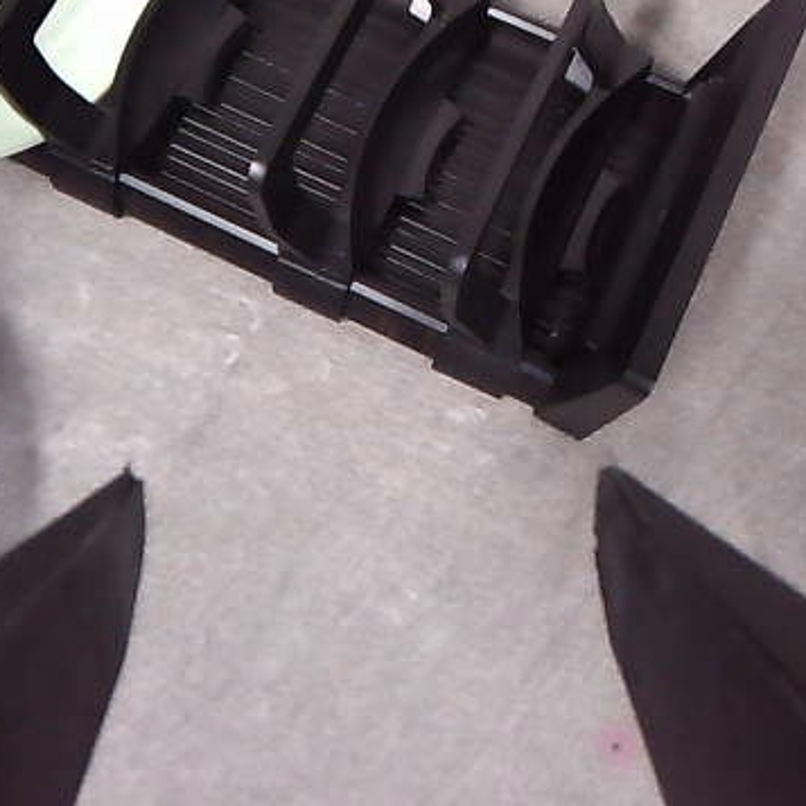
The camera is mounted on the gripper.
The black dish rack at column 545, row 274 is on the left or the right of the end effector? Answer: right
How far ahead of the fingertips is the black dish rack, measured along the gripper's pointing direction? (in cm) Round it. Answer: 18
